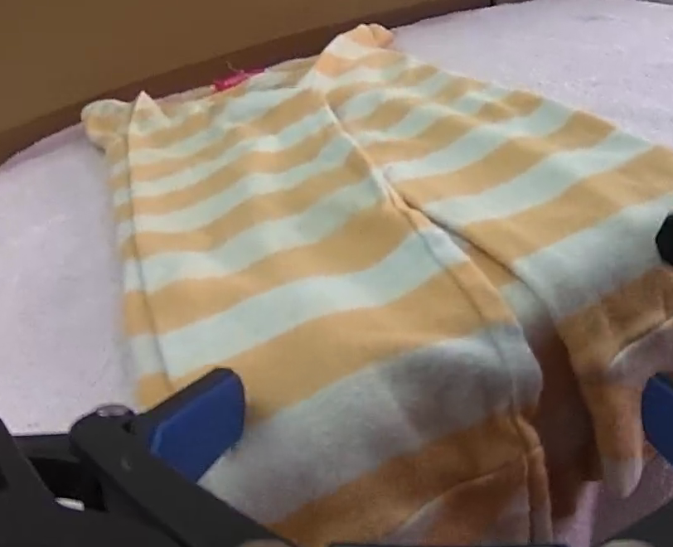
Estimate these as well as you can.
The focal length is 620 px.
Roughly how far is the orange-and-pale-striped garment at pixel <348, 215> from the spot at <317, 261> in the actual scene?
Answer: around 2.8 cm
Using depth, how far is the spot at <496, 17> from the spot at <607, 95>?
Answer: around 27.0 cm
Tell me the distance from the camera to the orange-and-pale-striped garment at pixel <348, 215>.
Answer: around 22.5 cm
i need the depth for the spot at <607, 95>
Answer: around 30.6 cm
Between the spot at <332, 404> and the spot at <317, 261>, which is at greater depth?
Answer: the spot at <317, 261>
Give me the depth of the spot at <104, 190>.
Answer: around 34.3 cm
